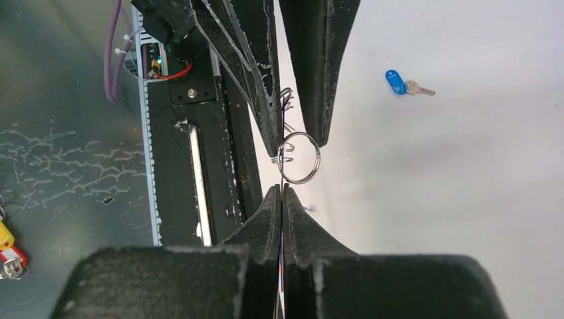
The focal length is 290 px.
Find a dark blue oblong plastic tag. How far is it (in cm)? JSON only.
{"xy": [392, 76], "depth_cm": 48.1}
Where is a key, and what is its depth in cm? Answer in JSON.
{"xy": [414, 89], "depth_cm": 48.2}
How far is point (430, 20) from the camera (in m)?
0.514
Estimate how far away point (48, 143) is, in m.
0.424
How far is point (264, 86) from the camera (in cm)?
10.7
